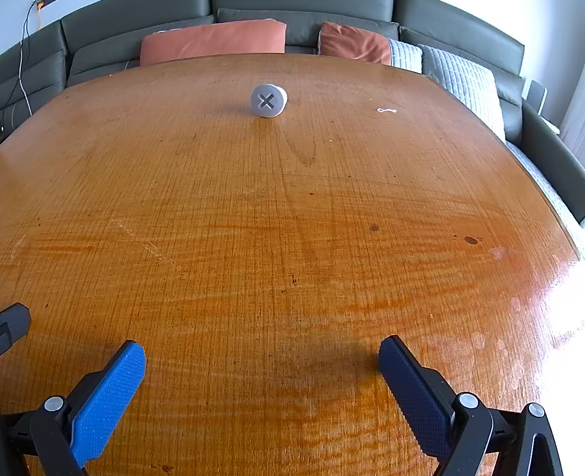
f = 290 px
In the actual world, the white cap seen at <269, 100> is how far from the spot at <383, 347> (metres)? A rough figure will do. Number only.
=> 0.22
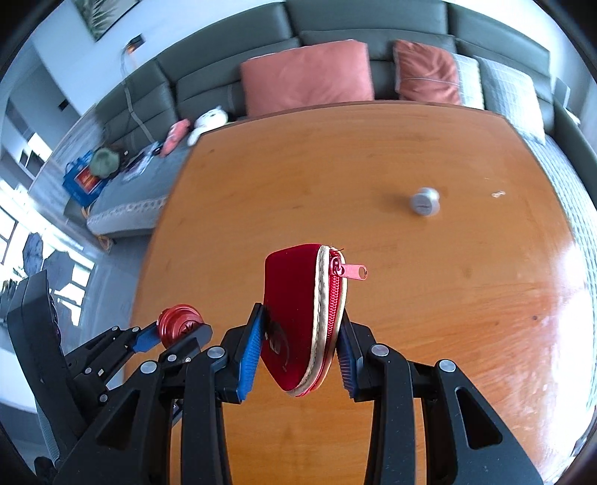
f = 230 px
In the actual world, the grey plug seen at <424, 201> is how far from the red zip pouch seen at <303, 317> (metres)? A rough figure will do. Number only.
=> 0.22
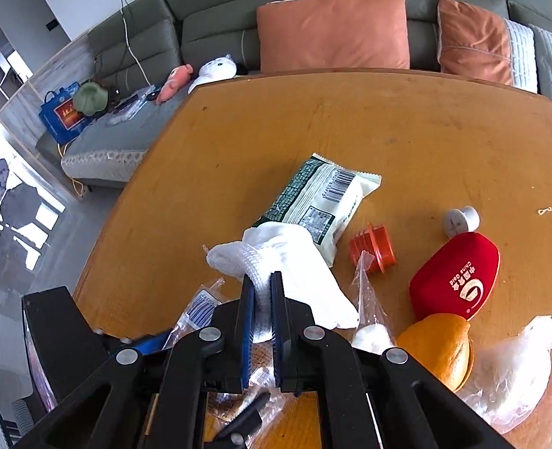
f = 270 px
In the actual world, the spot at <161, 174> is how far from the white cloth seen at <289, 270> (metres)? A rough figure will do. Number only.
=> 0.30
